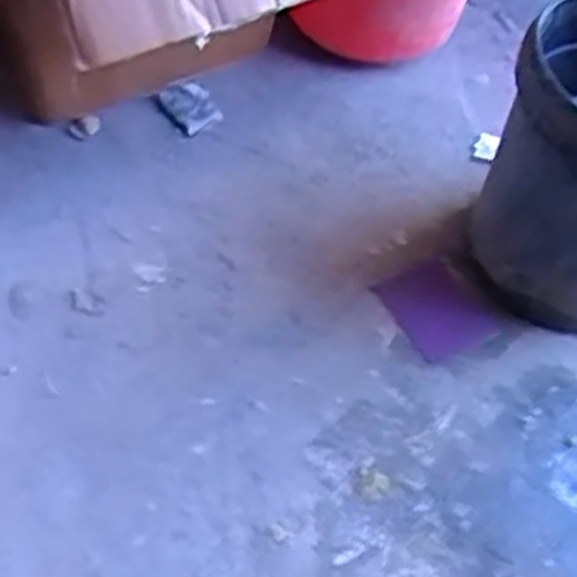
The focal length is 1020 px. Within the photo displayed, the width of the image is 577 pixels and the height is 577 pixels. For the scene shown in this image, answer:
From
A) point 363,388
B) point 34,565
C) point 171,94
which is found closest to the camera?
point 34,565

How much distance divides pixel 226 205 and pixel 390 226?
0.23 m

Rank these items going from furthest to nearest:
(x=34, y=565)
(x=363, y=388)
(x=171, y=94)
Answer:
(x=171, y=94) → (x=363, y=388) → (x=34, y=565)

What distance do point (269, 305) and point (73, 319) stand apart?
0.26 m

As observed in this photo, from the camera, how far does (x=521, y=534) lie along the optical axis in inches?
48.69

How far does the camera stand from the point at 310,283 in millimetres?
1362

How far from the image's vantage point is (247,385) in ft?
4.21

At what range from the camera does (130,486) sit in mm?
1220

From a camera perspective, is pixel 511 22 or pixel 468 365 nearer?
pixel 468 365

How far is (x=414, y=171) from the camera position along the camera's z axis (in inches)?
57.07

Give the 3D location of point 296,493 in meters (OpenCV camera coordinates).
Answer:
(0.008, 0.245, 1.244)

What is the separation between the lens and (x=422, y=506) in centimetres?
124.5

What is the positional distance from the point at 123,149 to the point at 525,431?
0.68m

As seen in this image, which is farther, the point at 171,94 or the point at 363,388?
the point at 171,94

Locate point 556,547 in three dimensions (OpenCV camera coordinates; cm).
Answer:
(30.9, 29.9, 122.9)

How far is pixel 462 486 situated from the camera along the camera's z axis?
4.143 ft

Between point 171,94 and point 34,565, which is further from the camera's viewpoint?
point 171,94

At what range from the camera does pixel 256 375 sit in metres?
1.30

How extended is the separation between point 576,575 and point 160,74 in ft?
2.65

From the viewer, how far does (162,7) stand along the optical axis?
122.5 centimetres

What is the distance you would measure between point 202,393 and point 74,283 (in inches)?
9.69

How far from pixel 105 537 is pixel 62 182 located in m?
0.52

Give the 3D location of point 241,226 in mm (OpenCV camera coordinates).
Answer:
(-65, -87, 1423)
